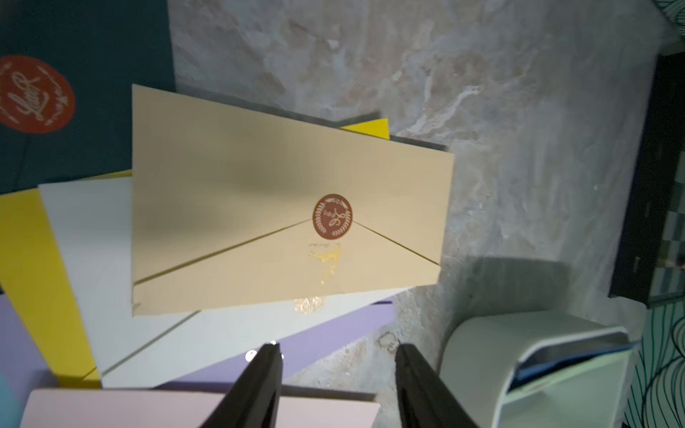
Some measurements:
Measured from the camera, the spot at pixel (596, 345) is 22.8 centimeters away.
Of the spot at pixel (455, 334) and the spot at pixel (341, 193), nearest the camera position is the spot at pixel (341, 193).
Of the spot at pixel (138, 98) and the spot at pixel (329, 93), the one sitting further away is the spot at pixel (329, 93).
